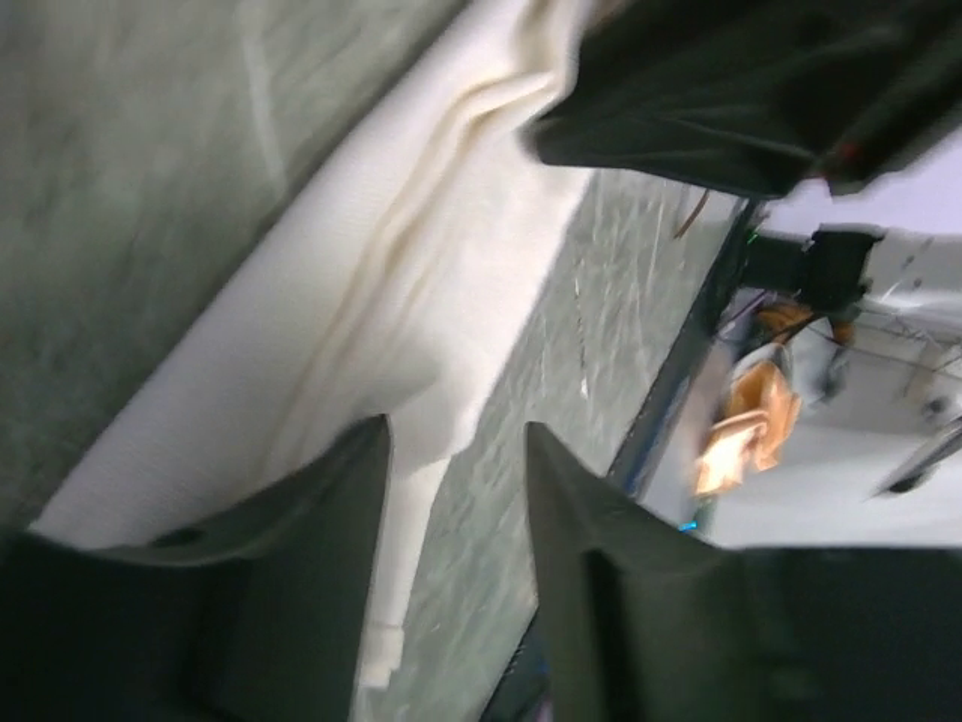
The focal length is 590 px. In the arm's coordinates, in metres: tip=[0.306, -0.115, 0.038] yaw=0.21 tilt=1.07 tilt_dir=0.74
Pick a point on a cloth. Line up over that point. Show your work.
Cloth: at (385, 300)
Going straight down, the gripper lands at: (394, 413)
Error right in the picture: about 0.001 m
Error up in the picture: about 0.032 m
Picture right, in the arm's axes = (cos(yaw), sin(yaw)) = (cos(0.21), sin(0.21)) = (0.978, 0.208)
Picture up, in the arm's axes = (-sin(yaw), cos(yaw)) = (-0.208, 0.978)
Move = error right * picture right + error up * picture up = 0.001 * (0.978, 0.208) + 0.032 * (-0.208, 0.978) = (-0.006, 0.032) m
Target = tip + move = (0.306, -0.115) + (-0.006, 0.032) = (0.300, -0.083) m
Length of the move = sqrt((-0.006)^2 + 0.032^2) = 0.033 m
Lined up before moving (within 0.02 m)? 0.033 >= 0.02, so no
